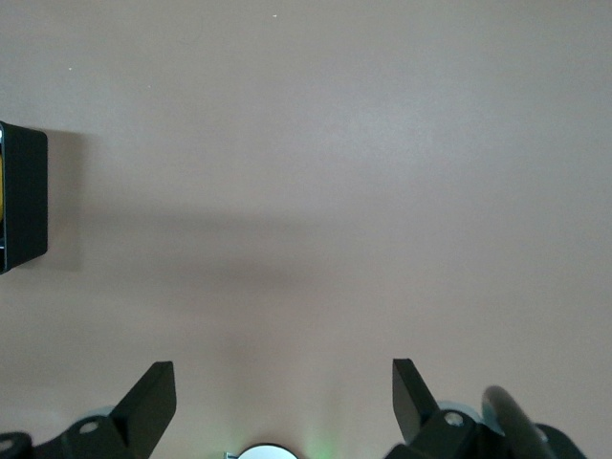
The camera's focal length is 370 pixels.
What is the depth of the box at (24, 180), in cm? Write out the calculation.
Actual size ≈ 22.4 cm
Opposite edges: (24, 127), (24, 262)
Size in the image = 262 - 127 = 135 px
Depth = focal length × actual size / size in the image = 370 × 22.4 / 135 = 61.4 cm
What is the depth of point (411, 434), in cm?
12.5
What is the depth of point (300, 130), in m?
0.624
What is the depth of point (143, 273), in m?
0.684
